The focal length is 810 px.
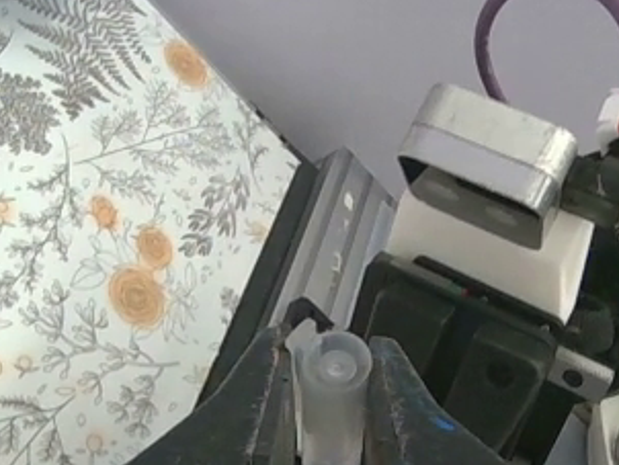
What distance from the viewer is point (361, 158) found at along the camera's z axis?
0.74 meters

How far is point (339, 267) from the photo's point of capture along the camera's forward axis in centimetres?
65.8

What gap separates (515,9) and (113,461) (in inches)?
17.03

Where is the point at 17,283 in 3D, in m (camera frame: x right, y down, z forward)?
(-0.153, 0.027, 0.425)

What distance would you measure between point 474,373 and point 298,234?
0.42 meters

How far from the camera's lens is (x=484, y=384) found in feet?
0.73

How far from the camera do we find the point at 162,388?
46.5 cm

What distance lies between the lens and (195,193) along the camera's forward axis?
0.56 m

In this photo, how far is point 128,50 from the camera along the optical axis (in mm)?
576

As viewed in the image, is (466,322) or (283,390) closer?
(283,390)

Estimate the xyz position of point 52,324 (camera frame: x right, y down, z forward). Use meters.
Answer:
(-0.136, 0.049, 0.429)

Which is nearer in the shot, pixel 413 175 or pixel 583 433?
pixel 413 175

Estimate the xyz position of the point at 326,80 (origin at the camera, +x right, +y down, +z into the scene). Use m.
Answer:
(0.015, -0.128, 0.688)

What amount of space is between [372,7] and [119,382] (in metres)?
0.36

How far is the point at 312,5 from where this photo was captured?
0.64 meters

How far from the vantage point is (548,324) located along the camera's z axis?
23.1 centimetres

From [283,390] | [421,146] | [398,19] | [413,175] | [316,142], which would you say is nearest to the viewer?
[283,390]

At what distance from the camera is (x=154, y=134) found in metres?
0.56

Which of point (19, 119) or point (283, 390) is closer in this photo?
point (283, 390)

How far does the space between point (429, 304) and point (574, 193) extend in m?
0.05

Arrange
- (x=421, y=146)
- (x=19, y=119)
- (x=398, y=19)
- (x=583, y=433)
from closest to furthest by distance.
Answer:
(x=421, y=146)
(x=19, y=119)
(x=398, y=19)
(x=583, y=433)

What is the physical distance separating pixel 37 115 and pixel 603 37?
41.3cm

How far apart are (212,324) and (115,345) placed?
0.08m
